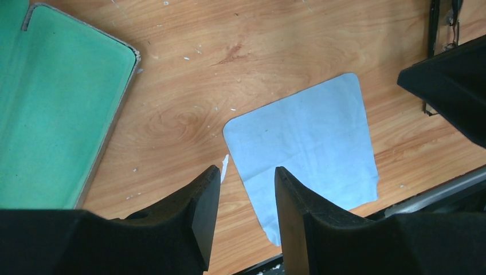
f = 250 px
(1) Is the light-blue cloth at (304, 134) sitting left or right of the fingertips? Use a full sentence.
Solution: With the gripper as reference, the light-blue cloth at (304, 134) sits to the right.
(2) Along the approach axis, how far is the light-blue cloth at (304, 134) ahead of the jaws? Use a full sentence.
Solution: Looking down the gripper's axis, the fingertips are behind the light-blue cloth at (304, 134) by 7.1 cm.
